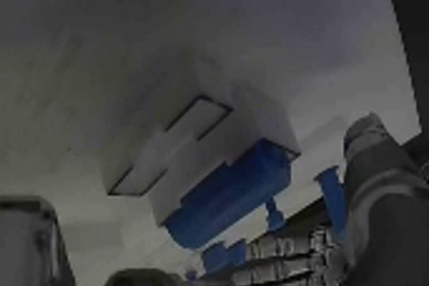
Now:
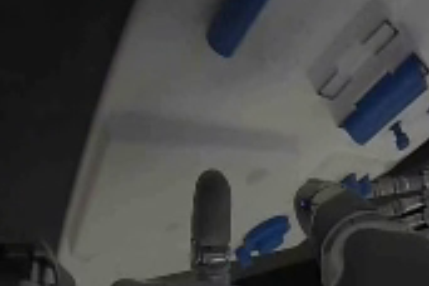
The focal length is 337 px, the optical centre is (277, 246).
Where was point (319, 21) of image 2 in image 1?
[85, 96]
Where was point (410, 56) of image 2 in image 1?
[258, 142]
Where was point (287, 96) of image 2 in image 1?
[74, 190]
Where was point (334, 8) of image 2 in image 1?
[108, 75]
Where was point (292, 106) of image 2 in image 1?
[90, 198]
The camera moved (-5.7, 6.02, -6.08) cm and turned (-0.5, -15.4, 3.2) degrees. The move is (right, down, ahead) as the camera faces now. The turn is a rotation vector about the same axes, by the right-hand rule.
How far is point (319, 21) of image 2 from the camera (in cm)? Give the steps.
Match in image 1: (85, 96)
Lens distortion: too large to triangulate
Depth: about 16.1 cm
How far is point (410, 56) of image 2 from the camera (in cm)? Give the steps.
Match in image 1: (258, 142)
Lens distortion: too large to triangulate
Depth: about 18.8 cm
